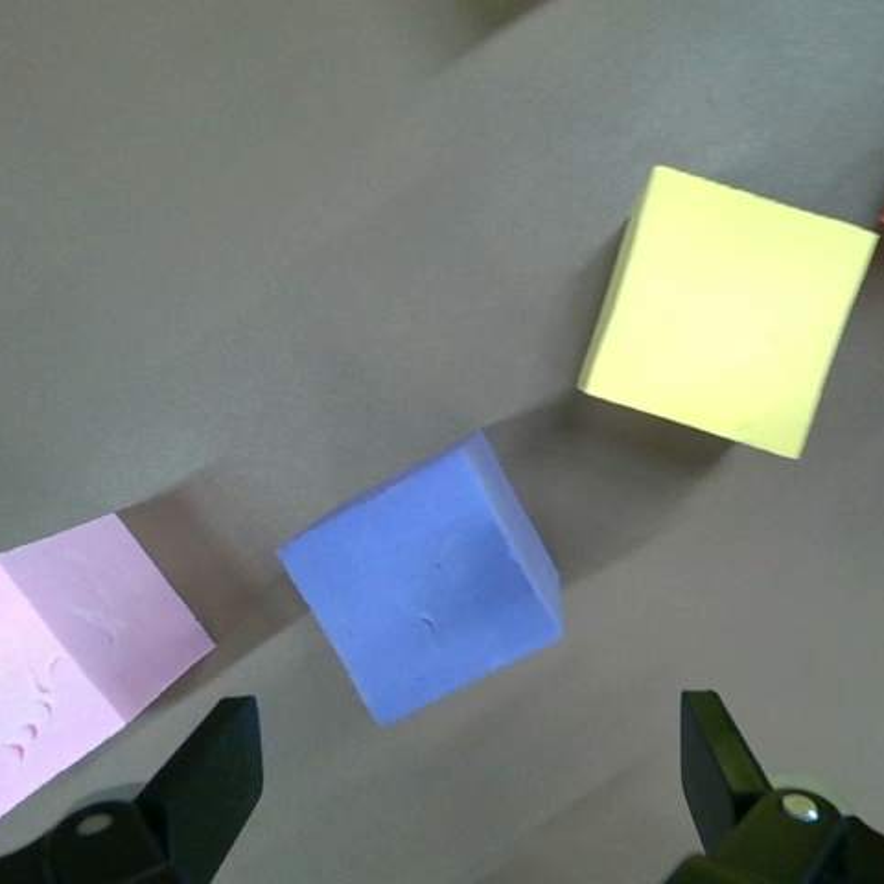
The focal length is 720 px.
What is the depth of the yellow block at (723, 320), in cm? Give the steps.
True size ~ 6.1 cm
Edge pixels: (690, 426), (763, 198)
Size in the image = sqrt((763 - 690)**2 + (426 - 198)**2) = 239 px
Depth = focal length * true size / size in the image = 720 * 6.1 / 239 = 18.4 cm
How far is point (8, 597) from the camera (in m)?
0.203
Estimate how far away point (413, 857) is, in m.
0.272
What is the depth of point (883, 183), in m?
0.236
